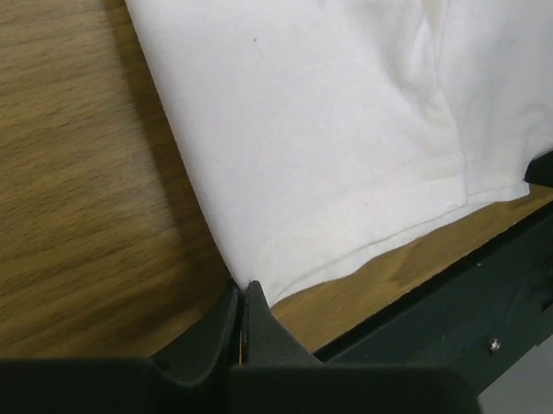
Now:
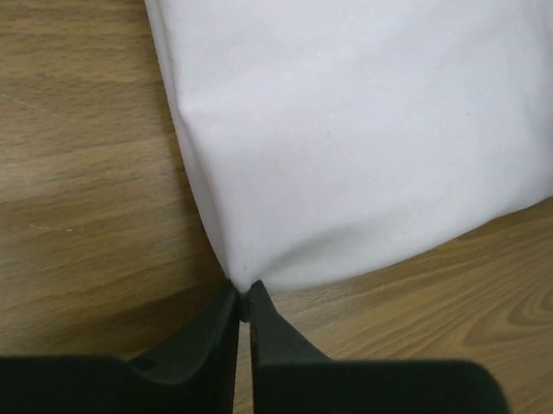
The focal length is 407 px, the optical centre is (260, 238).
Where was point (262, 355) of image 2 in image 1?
on the gripper
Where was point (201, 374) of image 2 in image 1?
on the gripper
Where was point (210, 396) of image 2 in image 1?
on the gripper
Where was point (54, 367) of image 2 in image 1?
on the gripper
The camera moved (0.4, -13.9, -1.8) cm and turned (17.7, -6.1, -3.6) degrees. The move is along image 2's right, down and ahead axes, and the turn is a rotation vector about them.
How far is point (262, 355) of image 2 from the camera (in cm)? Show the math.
Match in image 1: it moves with the camera, so can't triangulate
Estimated depth ≈ 8.1 cm
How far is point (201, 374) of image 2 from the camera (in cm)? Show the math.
Match in image 1: it moves with the camera, so can't triangulate
Estimated depth ≈ 6.8 cm
